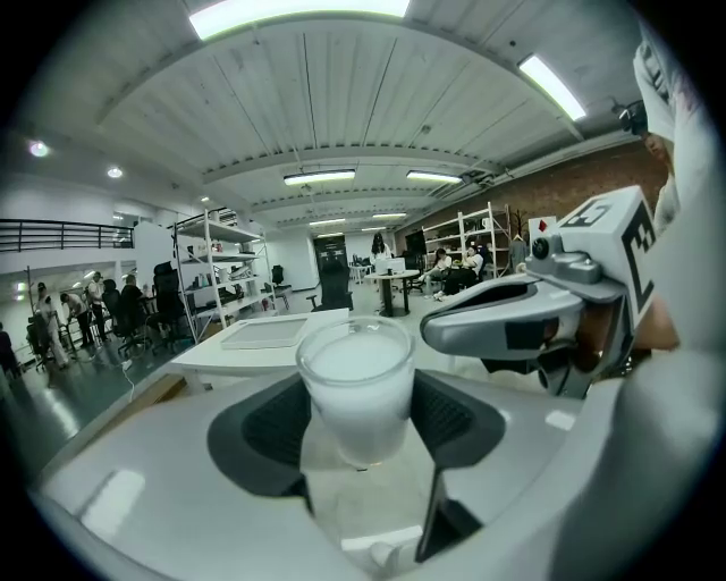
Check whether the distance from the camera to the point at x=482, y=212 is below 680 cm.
Yes
